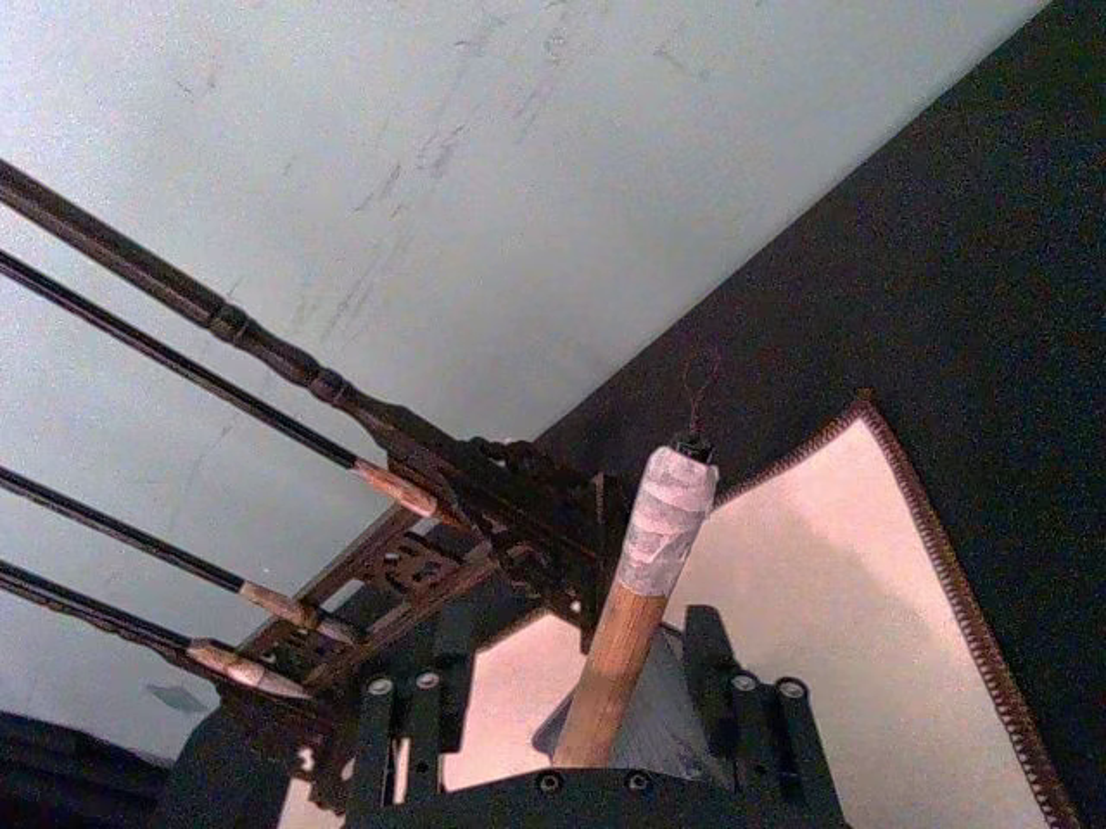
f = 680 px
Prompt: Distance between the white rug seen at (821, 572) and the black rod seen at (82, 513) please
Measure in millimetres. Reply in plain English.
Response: Straight-line distance, the white rug seen at (821, 572) to the black rod seen at (82, 513): 313 mm.

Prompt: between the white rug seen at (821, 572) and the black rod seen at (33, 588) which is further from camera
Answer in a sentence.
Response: Looking at the white rug seen at (821, 572) and the black rod seen at (33, 588), the one further back is the black rod.

